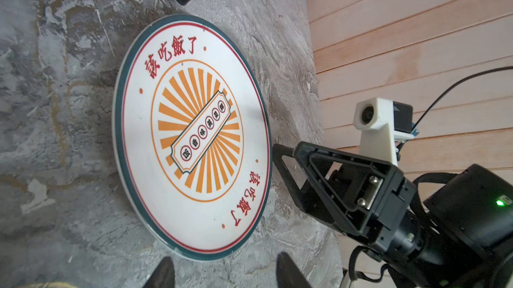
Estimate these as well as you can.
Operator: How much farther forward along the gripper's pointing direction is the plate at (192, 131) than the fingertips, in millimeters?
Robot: roughly 101 mm
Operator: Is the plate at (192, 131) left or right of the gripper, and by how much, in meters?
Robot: 0.027 m to the left
